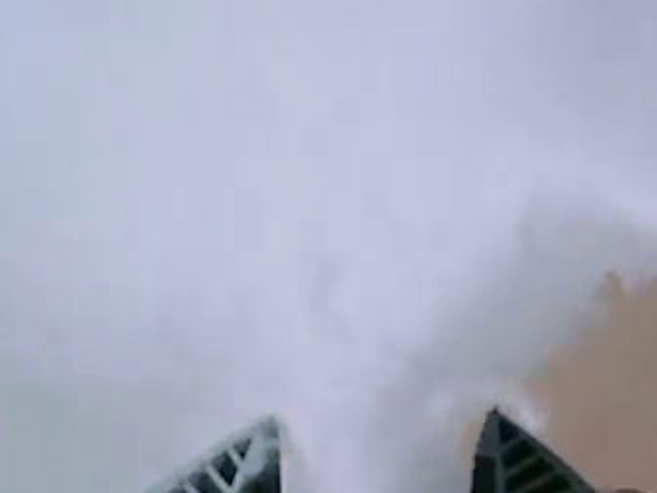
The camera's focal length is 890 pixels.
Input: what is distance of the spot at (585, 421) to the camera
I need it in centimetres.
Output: 15.6 centimetres.
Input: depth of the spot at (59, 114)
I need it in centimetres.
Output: 25.1 centimetres.
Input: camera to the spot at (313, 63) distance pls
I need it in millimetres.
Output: 249 millimetres.
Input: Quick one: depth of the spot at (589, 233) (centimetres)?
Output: 22.6 centimetres.
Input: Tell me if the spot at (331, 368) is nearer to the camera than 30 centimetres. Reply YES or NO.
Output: YES.
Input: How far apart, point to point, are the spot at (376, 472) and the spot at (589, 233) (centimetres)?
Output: 8.0 centimetres.
